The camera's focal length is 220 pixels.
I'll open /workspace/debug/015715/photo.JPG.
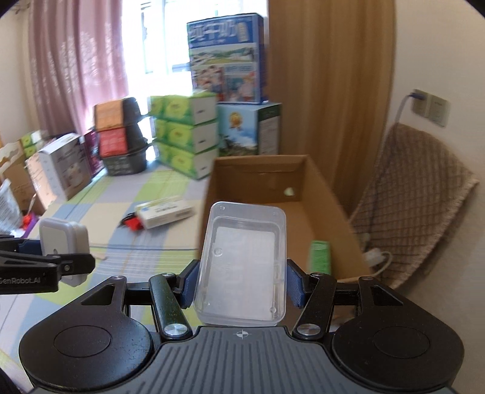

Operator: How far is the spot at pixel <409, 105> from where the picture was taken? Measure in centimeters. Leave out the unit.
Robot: 57.6
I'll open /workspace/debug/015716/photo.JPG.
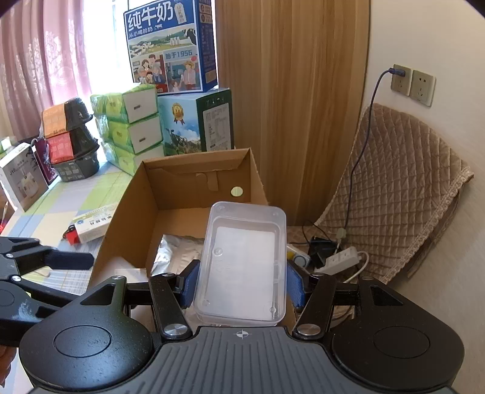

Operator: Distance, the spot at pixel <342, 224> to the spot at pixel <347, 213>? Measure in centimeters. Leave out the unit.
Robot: 4.8
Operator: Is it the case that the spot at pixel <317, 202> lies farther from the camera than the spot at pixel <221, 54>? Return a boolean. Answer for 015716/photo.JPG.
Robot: true
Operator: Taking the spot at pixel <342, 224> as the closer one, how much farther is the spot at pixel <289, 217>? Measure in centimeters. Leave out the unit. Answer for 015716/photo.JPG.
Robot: 20.5
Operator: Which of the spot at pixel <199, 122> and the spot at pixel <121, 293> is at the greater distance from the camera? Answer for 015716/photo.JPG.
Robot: spot at pixel <199, 122>
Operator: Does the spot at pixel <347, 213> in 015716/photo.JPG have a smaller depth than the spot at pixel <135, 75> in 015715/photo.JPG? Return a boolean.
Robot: true
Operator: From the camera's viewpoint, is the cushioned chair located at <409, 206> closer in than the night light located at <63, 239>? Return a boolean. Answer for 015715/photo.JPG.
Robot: false
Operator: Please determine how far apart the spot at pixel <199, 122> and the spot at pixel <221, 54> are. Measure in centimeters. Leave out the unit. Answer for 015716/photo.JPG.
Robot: 24.3
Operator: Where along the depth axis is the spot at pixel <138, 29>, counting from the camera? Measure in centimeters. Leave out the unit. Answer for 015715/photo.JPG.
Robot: 109.6
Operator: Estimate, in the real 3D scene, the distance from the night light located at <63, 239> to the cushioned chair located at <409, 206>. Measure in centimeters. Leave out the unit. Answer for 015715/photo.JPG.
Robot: 80.9
